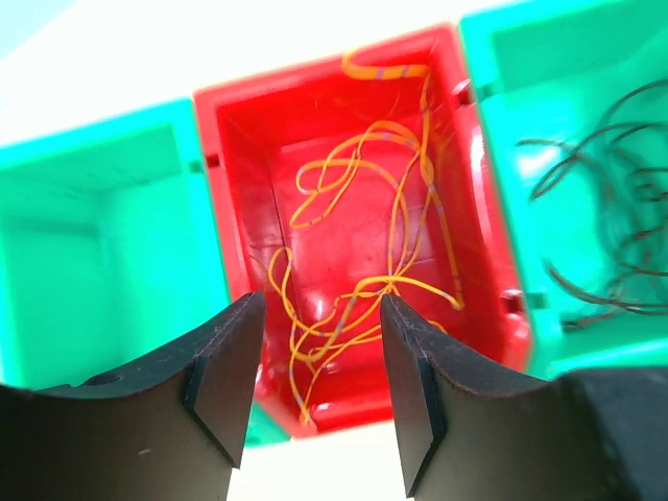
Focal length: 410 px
distance the empty green bin seen at [94, 239] to the spot at [183, 422]: 231 mm
lens-to-empty green bin seen at [94, 239] distance: 261 mm
the spot at [252, 62] depth (from camera): 266 mm
the spot at [183, 422] distance from viewpoint: 74 mm
